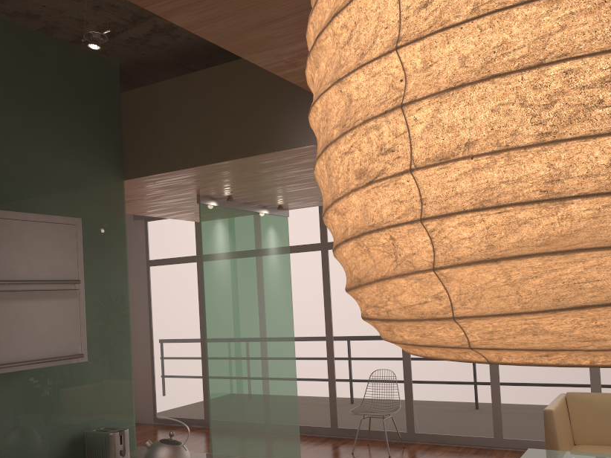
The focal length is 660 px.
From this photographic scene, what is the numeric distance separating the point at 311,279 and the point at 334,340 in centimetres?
86

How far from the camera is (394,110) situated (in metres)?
0.34

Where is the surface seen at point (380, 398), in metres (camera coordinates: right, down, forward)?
(0.92, 2.07, 7.96)

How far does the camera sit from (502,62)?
302 millimetres

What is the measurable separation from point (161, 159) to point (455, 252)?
391 centimetres

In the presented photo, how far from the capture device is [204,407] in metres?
9.24

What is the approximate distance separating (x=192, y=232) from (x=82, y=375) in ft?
19.2

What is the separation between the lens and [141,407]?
983 cm

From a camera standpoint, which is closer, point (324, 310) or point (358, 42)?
point (358, 42)

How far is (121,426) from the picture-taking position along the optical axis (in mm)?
3975

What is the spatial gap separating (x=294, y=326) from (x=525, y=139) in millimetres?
8426

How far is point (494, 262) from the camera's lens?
31 centimetres

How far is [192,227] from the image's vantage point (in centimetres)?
954

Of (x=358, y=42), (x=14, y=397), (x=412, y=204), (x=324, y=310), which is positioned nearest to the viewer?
(x=412, y=204)

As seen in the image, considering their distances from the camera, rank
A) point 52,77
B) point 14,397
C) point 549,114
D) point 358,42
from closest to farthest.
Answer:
point 549,114, point 358,42, point 14,397, point 52,77

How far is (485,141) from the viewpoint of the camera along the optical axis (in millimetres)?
308

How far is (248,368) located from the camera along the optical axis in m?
5.31

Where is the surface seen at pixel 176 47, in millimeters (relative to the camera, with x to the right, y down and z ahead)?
(-804, -1128, 4146)

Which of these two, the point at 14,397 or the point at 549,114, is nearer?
the point at 549,114

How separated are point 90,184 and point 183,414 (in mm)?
6233

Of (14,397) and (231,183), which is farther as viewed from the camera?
(231,183)

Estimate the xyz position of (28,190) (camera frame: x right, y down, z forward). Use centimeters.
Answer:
(-153, -21, 358)

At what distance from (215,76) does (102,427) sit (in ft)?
7.14
